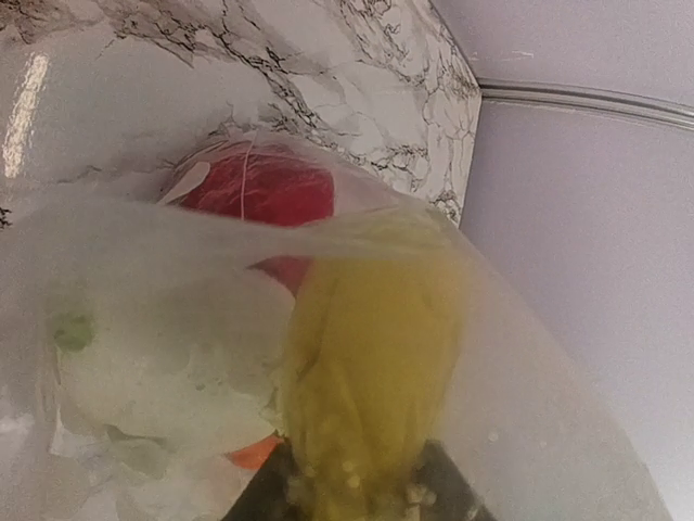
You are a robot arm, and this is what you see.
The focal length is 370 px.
> Give me the depth of pixel 603,186. Report lengths in m.
0.477 metres
> between pixel 448,22 and pixel 92,43 which is further from camera
pixel 448,22
> When you look at this picture and think about how far things are from the camera, which would you say is nearer, pixel 239,140 or pixel 368,156?
pixel 239,140
> Relative to pixel 151,52, how far back does pixel 498,35 sit? Report lengths in m.
0.274 metres
